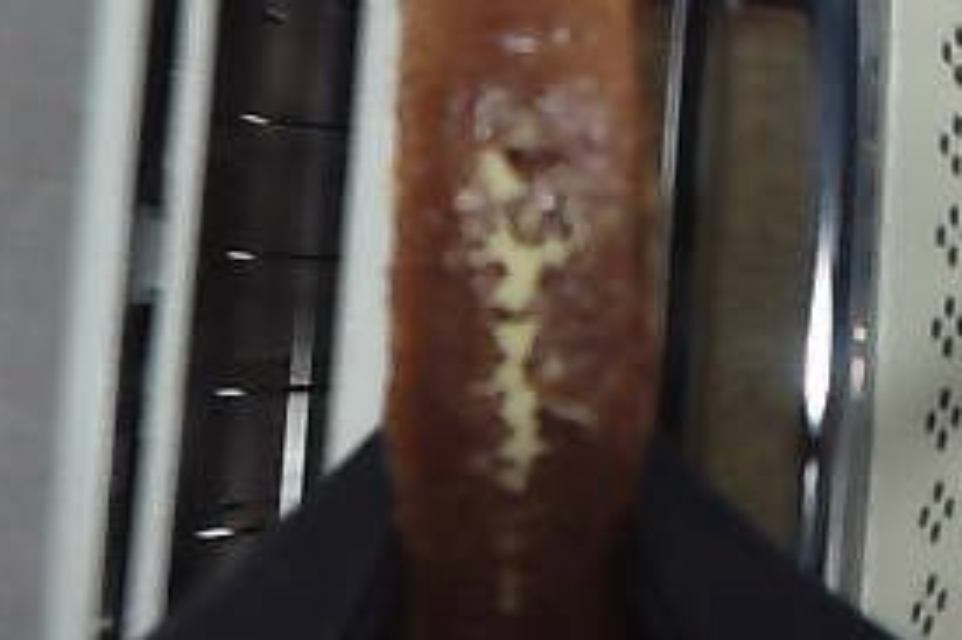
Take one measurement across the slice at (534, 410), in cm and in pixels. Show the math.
Real span ≈ 1.7 cm
Edges: (391, 405), (653, 415)
Span in pixels = √((653 - 391)² + (415 - 405)²) = 262 px
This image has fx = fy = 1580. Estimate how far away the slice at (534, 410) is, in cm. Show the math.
Depth = focal length · real span / span in pixels = 1580 · 1.7 / 262 = 10.3 cm
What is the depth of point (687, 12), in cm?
22.9
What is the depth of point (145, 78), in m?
0.30
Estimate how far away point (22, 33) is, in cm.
61.4
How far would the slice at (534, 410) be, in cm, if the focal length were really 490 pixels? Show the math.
Depth = focal length · real span / span in pixels = 490 · 1.7 / 262 = 3.2 cm
